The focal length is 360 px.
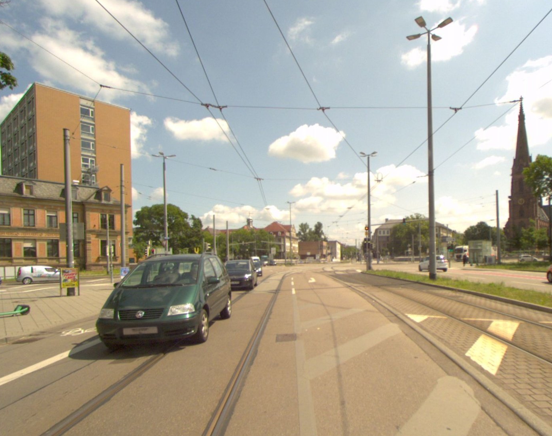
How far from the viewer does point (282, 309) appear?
11740 mm

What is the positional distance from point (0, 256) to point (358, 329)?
60.0 metres

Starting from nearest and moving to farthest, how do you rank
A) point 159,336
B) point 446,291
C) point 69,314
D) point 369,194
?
point 159,336 < point 69,314 < point 446,291 < point 369,194

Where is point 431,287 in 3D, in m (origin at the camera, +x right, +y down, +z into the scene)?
(7.79, 3.43, 16.64)

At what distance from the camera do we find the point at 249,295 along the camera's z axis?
662 inches

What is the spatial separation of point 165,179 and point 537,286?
3954 cm

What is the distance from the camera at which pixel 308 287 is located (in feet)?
64.8

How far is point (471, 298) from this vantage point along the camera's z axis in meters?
12.1

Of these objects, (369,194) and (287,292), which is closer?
(287,292)

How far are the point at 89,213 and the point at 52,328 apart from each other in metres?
55.2

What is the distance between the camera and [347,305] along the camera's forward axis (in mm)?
11857

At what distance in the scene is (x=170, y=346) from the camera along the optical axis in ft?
20.5

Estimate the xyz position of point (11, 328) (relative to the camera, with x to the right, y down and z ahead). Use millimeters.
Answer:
(-6756, 2983, 10465)

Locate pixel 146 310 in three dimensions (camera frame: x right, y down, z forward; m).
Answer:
(-2.10, 1.59, 6.38)

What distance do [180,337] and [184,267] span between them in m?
1.93

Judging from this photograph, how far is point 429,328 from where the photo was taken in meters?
7.54

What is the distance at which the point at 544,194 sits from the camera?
46.3m

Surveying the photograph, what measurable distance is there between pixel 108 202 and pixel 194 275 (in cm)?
5964

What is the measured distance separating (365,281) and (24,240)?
51.7 meters

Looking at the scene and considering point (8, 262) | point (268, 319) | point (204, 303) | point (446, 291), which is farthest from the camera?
point (8, 262)

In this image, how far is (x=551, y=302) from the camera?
9.81m

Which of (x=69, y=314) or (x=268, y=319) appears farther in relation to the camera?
(x=69, y=314)

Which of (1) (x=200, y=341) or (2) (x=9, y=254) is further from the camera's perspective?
(2) (x=9, y=254)
